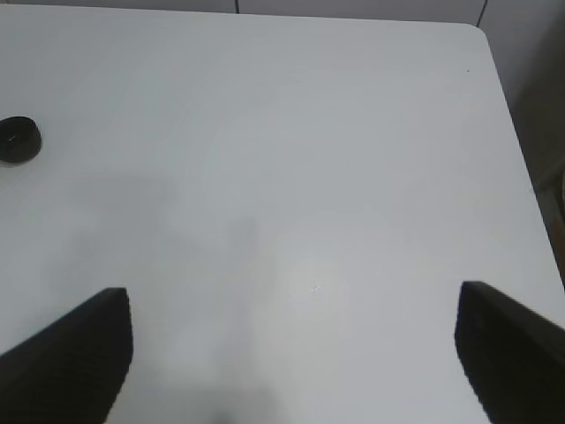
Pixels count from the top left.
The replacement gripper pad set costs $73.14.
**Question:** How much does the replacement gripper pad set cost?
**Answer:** $73.14

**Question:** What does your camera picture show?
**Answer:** It shows a mostly bare white tabletop with two dark gripper fingers at the bottom corners and a small round black object near the left edge.

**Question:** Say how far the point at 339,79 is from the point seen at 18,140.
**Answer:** I get 16.3 in.

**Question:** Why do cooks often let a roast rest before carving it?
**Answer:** Resting helps the meat keep more of its juices when it is cut.

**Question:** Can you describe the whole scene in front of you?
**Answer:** A smooth white table fills most of the view, with faint shadows and reflections on its surface. A small round black object sits near the left edge, and your two dark gripper fingers reach in from the lower corners. Beyond the table's far and right edges, a darker grey area is visible.

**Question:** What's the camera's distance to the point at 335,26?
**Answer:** Roughly 28.3 in from the viewpoint.

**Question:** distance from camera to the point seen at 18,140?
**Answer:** It's roughly 19.6 in from the lens.

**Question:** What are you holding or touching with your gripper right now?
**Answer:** Nothing; the gripper is empty.

